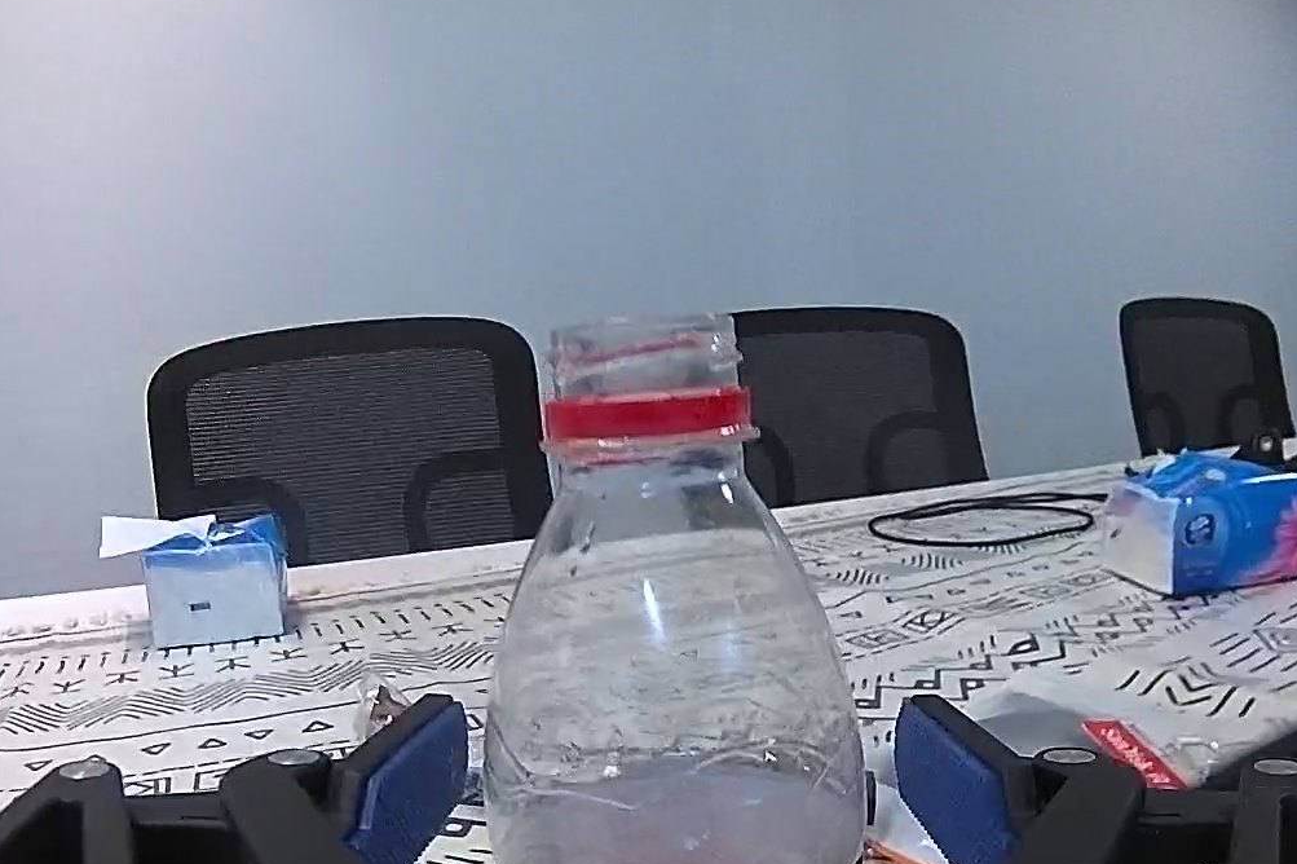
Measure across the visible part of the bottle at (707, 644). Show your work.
True size ≈ 4.9 cm
Opposite edges: (501, 644), (834, 644)
Size in the image = 834 − 501 = 333 px
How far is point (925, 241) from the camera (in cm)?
193.6
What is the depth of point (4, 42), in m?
1.254
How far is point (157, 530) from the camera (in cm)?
62.0
